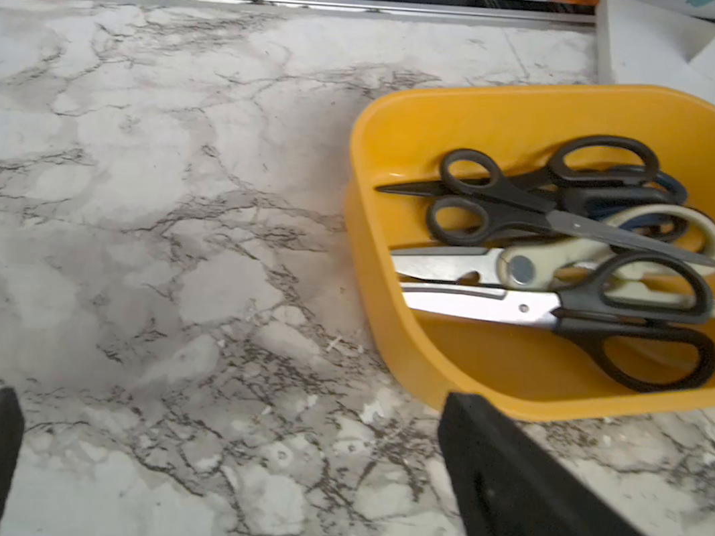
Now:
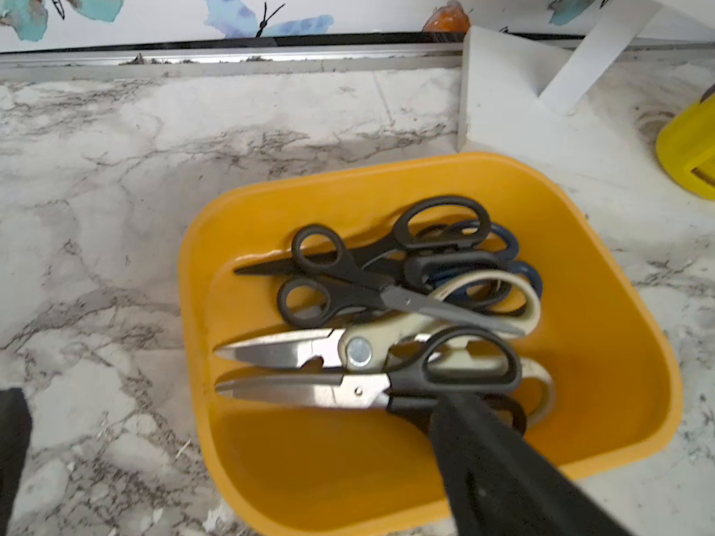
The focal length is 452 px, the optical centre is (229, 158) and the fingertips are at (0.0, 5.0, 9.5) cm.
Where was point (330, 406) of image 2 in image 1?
[491, 319]
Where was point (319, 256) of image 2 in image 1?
[470, 180]
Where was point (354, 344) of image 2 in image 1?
[516, 263]
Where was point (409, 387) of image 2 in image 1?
[581, 308]
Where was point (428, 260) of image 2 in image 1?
[592, 193]
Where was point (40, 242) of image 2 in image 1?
[179, 142]
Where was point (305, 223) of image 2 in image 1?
[454, 147]
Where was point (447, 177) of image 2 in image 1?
[613, 112]
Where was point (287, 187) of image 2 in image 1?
[446, 96]
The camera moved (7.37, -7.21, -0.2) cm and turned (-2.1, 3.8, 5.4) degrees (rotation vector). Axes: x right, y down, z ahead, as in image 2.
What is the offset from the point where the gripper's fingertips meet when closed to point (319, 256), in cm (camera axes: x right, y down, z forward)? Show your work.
Match in image 1: (470, 180)
Lens distortion: small
With the camera's turn undone = (470, 180) rotated by (2.1, -3.8, -5.4) degrees = (433, 142)
Shift in x = 433 − 319 = 114 px
Pixels from centre = 433 − 229 = 204 px
Depth = (focal length × move right − pixels from centre × move ahead) ÷ shift = (452 × 7.37 − 204 × (-0.2)) ÷ 114 = (3331.24 − (-40.8)) ÷ 114 = 3372.04 ÷ 114 = 29.6 cm
Right of the camera ≈ 5.9 cm
Down from the camera ≈ 6.1 cm
Offset = (right, down, depth) − fingertips = (5.9, 6.1, 29.6) − (0.0, 5.0, 9.5) = (5.9, 1.1, 20.1) cm
Between the fingers? no
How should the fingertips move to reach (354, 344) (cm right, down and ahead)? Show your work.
Match in image 1: (516, 263)
Lens distortion: small
With the camera's turn undone = (516, 263) rotated by (2.1, -3.8, -5.4) degrees = (481, 217)
Shift in x = 481 − 354 = 127 px
Pixels from centre = 481 − 229 = 252 px
Depth = (focal length × move right − pixels from centre × move ahead) ÷ shift = (452 × 7.37 − 252 × (-0.2)) ÷ 127 = (3331.24 − (-50.4)) ÷ 127 = 3381.64 ÷ 127 = 26.6 cm
Right of the camera ≈ 7.4 cm
Down from the camera ≈ 10.2 cm
Offset = (right, down, depth) − fingertips = (7.4, 10.2, 26.6) − (0.0, 5.0, 9.5) = (7.4, 5.2, 17.1) cm
Between the fingers? no
